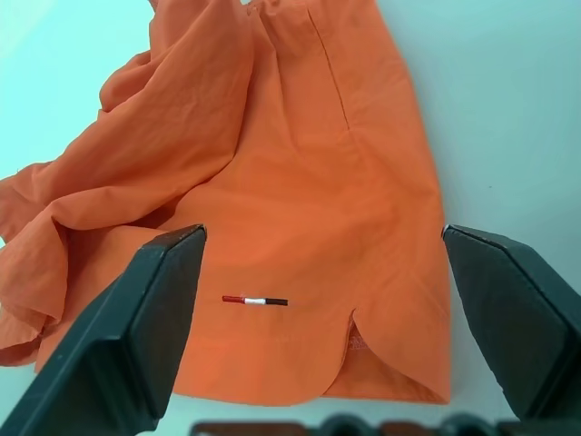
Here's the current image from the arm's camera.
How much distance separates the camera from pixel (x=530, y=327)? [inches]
2.6 in
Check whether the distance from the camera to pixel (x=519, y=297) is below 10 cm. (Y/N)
Y
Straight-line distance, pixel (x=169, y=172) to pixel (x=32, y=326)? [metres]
0.128 m
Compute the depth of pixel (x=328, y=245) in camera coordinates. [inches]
7.1 in
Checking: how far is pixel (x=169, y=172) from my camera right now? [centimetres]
24.6 cm
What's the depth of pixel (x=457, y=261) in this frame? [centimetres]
9.7 cm
